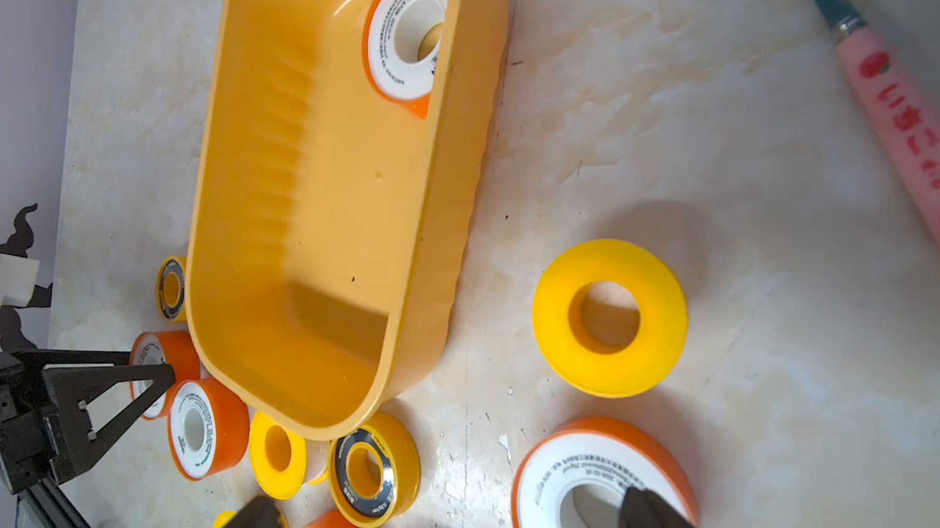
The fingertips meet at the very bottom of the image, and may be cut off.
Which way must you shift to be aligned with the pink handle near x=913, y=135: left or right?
right
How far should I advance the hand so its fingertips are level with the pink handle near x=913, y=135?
75mm
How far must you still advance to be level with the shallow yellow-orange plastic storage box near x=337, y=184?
218mm
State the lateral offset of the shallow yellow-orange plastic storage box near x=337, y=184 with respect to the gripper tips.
82mm to the left
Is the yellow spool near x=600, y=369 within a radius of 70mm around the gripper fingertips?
no
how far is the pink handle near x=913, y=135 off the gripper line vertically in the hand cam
68mm up
